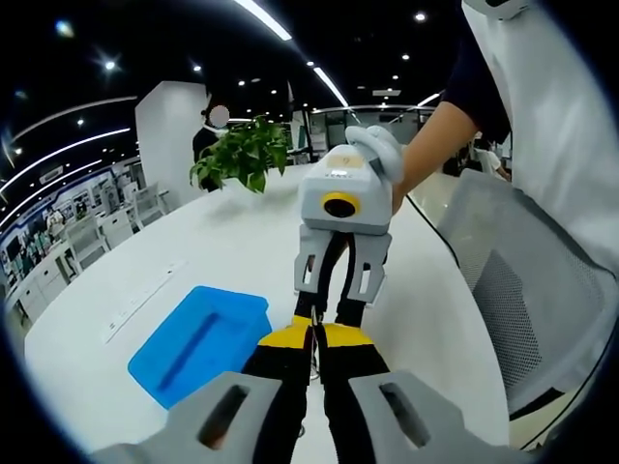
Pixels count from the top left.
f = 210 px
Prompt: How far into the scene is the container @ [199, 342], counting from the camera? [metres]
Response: approximately 0.215 metres

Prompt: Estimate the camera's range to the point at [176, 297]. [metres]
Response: approximately 0.305 metres

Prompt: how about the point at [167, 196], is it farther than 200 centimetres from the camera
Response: yes

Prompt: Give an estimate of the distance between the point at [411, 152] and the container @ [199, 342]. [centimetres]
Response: approximately 37.4 centimetres

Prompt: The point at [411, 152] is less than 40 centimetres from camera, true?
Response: yes

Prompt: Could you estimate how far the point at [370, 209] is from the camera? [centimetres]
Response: approximately 14.5 centimetres

